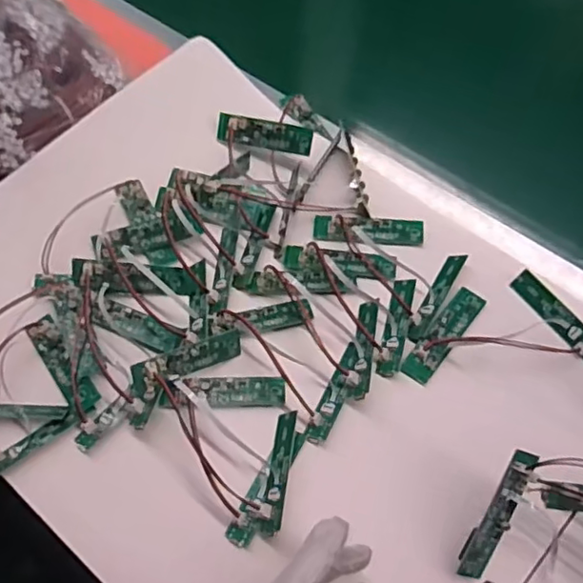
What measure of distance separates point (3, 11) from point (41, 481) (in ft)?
1.231

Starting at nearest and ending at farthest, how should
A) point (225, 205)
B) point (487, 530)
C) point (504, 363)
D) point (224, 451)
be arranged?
point (487, 530) → point (224, 451) → point (504, 363) → point (225, 205)

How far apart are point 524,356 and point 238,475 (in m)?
0.225

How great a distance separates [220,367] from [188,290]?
0.068 m

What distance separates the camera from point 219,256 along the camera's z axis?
469mm

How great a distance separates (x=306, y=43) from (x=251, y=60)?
9.8cm

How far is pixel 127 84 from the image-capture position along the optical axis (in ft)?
1.753

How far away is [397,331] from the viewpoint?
1.429 feet

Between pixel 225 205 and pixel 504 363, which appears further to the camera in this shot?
pixel 225 205

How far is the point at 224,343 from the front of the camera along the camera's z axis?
0.415 metres

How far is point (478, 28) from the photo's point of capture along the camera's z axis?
1120 mm

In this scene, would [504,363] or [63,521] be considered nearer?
[63,521]

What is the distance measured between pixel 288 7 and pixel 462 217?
2.334 ft

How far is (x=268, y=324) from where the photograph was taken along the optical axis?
43.6 cm

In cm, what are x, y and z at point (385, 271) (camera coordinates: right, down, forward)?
(7.1, -1.1, 46.6)

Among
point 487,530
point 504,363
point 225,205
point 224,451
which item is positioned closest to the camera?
point 487,530

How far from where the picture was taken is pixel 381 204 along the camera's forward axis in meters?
0.504

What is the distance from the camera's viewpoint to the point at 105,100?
524 mm

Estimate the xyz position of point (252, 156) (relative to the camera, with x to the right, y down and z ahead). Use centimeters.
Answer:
(-3.5, -10.9, 52.8)

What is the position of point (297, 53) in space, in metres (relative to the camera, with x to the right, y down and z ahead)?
(0.006, -0.397, 1.107)

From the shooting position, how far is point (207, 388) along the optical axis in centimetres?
40.2

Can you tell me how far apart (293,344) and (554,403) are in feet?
0.625
